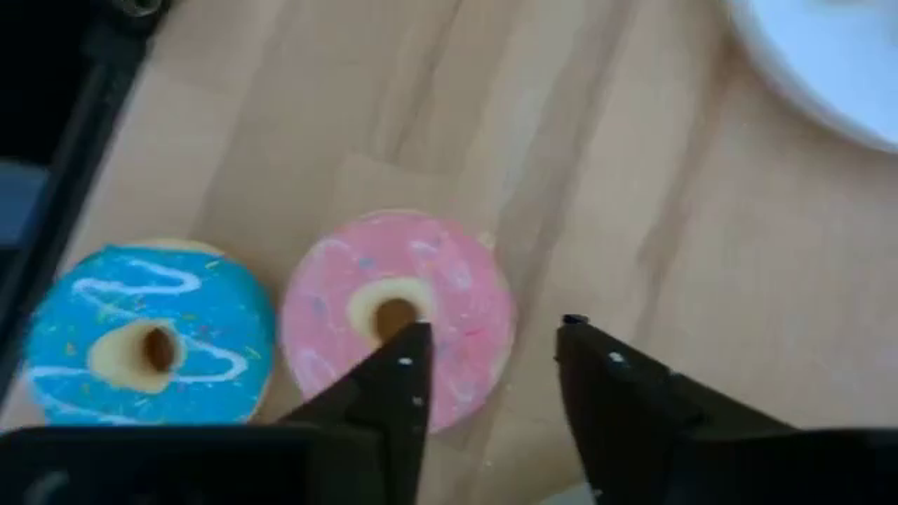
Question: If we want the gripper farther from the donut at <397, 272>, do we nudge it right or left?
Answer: Right.

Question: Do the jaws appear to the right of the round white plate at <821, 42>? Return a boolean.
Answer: False

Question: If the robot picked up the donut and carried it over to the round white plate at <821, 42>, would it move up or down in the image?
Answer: Up.

